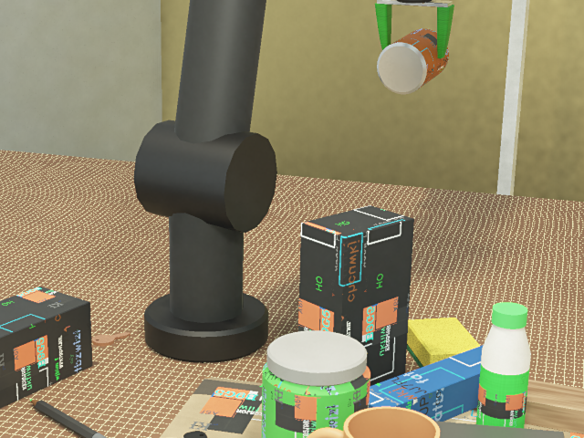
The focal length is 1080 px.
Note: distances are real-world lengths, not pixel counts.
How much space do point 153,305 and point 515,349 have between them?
0.430 metres

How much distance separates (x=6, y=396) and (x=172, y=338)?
0.595 ft

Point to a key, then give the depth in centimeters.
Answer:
(108, 338), 117.1 centimeters

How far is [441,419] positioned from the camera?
1.005 m

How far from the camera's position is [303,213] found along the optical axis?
1649 millimetres

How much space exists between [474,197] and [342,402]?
0.955 meters

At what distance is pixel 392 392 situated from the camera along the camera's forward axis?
0.982m

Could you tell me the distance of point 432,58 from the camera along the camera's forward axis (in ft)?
4.979

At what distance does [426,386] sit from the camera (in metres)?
0.996

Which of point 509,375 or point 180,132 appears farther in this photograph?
point 180,132

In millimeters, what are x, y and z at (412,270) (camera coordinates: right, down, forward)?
(159, 68, 1414)

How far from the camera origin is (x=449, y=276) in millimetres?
1397

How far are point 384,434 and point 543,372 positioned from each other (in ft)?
1.109

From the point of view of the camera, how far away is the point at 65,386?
1.067 m

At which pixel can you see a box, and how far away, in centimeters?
(359, 283), 99.7 centimeters

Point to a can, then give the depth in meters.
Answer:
(411, 62), 1.499 meters

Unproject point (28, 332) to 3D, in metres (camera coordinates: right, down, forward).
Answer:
(-0.250, 0.108, 1.030)

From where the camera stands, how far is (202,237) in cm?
111.1

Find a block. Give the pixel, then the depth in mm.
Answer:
(580, 411), 985 mm

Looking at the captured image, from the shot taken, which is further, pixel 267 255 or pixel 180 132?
pixel 267 255
